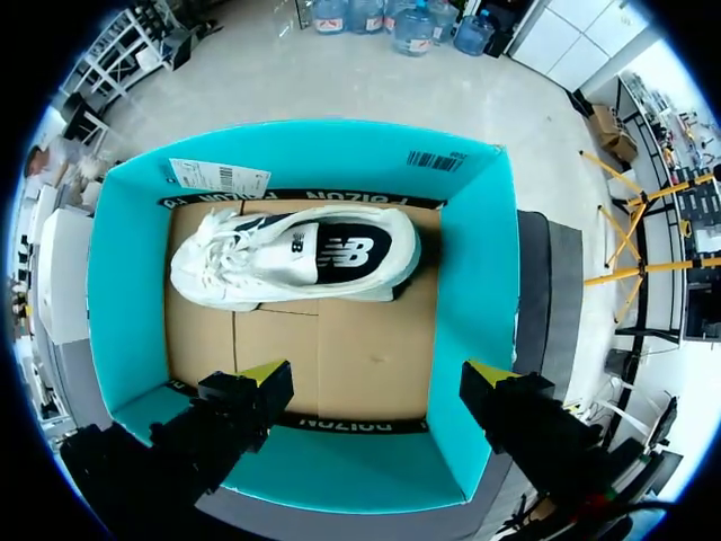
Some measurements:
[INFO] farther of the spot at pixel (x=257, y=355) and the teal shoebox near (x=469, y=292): the spot at pixel (x=257, y=355)
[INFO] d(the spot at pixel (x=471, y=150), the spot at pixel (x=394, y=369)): 0.243 m
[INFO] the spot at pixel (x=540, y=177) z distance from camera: 1.147 m
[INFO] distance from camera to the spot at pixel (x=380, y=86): 1.099 m
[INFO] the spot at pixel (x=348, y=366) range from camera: 0.267 m
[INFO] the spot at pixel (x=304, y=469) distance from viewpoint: 0.158 m
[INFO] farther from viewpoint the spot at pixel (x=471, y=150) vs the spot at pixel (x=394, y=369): the spot at pixel (x=394, y=369)
